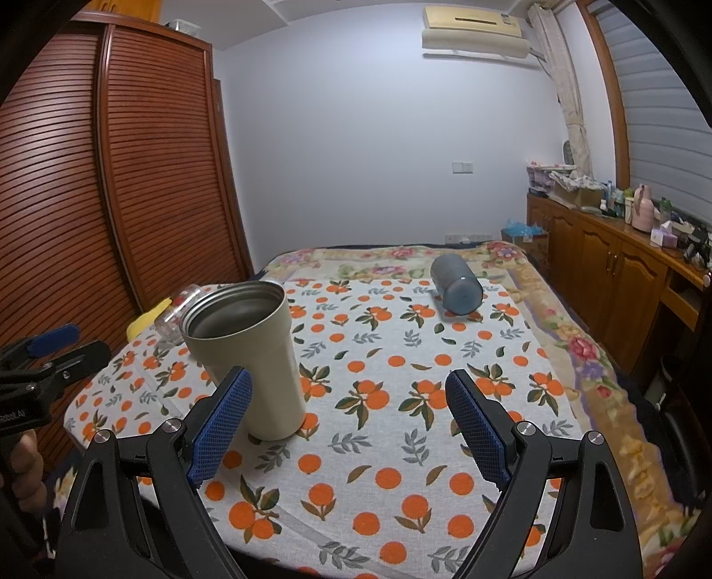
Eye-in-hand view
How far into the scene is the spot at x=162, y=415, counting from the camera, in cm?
25.3 centimeters

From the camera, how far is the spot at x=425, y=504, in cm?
15.9 centimeters

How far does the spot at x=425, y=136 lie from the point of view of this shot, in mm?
1820 millimeters

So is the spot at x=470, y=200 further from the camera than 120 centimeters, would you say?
Yep

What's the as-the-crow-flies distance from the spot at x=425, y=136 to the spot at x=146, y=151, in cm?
188.7 centimeters

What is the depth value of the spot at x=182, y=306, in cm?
40.4 centimeters

